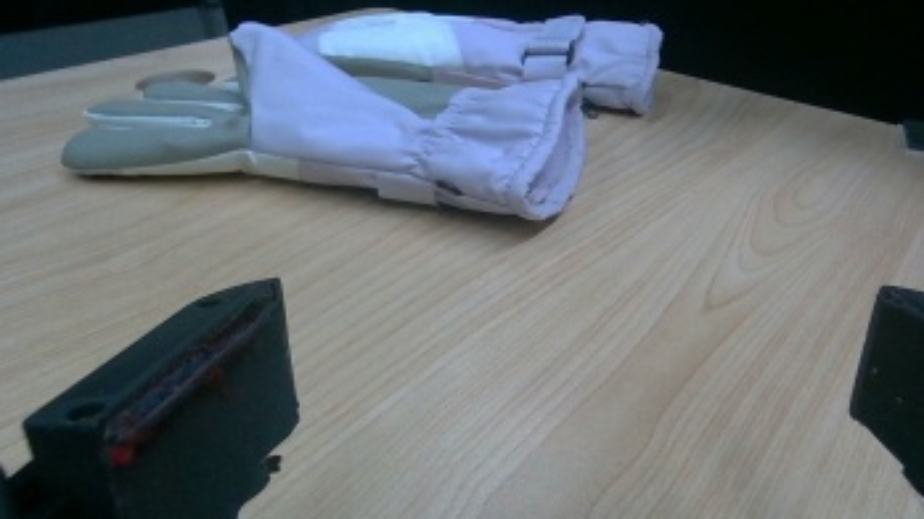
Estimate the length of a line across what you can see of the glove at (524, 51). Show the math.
Physical size ≈ 21.4 cm
Edges: (326, 24), (654, 70)
Size in the image = √((654 − 326)² + (70 − 24)²) = 331 px
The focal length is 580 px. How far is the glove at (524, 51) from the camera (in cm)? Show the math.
Depth = focal length × physical size / size in the image = 580 × 21.4 / 331 = 37.5 cm
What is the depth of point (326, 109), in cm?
25.8
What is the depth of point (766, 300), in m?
0.212
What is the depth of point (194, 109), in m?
0.290
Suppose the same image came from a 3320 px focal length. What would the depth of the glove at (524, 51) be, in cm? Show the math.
Depth = focal length × physical size / size in the image = 3320 × 21.4 / 331 = 214.6 cm
